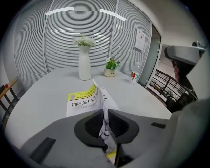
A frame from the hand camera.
Q: What distance is the spot at <110, 38> from the camera at? (in cm)
A: 64.8 centimeters
Q: Out of the spot at <75, 59> and the spot at <70, 105>, which one is the farther away?
A: The spot at <75, 59>
Q: Work out which of the spot at <81, 57> and the cover @ <82, 100> is closer to the camera.
A: The cover @ <82, 100>
Q: Depth check: is the spot at <89, 77> in front of the spot at <85, 101> from the camera's point of view? Answer yes or no.
A: No
Q: Quick one: depth of the spot at <67, 62>? (in cm)
A: 64.3 centimeters
